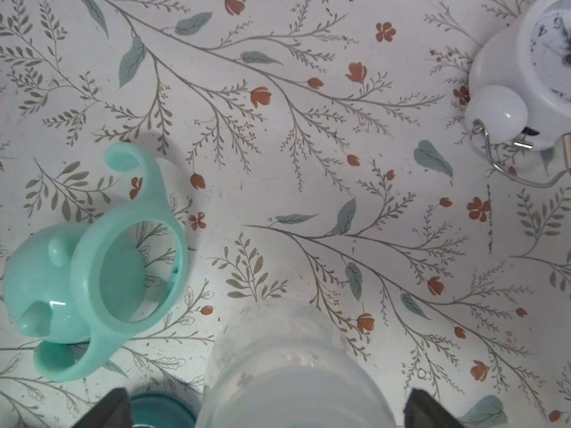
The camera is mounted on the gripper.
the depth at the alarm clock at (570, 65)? 21.4 cm
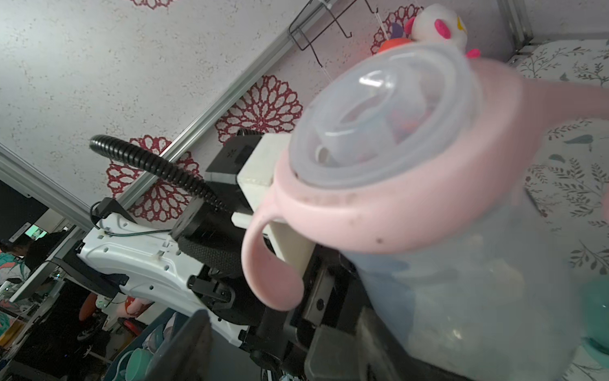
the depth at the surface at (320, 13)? 52.8 cm
